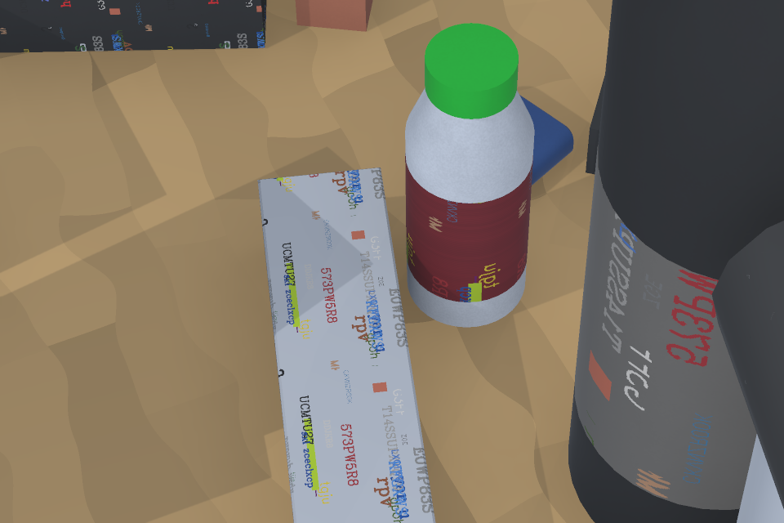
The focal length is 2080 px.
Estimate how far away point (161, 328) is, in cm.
74.3
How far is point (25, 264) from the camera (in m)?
0.761
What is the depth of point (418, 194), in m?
0.696
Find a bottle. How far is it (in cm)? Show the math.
Position in the image: (468, 179)
Opposite edges: (405, 171), (531, 178)
Size in the image = sqrt((531 - 405)**2 + (178 - 171)**2) = 126 px
True size ~ 4.2 cm
Distance = focal length * true size / size in the image = 2080 * 4.2 / 126 = 69.3 cm
